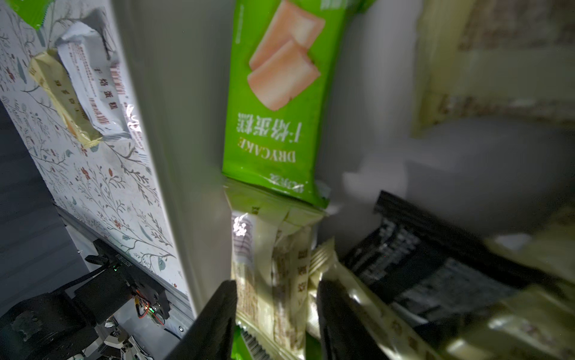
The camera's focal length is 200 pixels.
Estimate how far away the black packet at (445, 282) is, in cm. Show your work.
Physical size ≈ 3.9 cm
Edges: (424, 323), (471, 234)
Size in pixels = √((471 − 424)² + (323 − 234)²) = 101 px
Distance = focal length × physical size / size in pixels = 200 × 3.9 / 101 = 7.7 cm
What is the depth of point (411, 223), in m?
0.070
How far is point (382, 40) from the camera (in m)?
0.071
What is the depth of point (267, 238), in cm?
8.0
